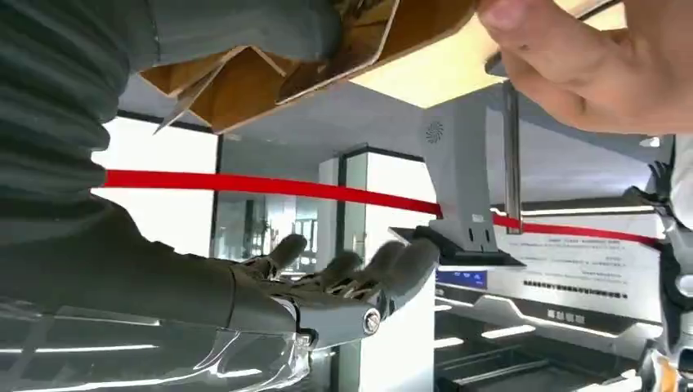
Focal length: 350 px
* **pixel (405, 234) vs pixel (463, 56) closest:** Pixel (463, 56).
* **pixel (405, 234) ↔ pixel (463, 56) distance:** 1.03 m.
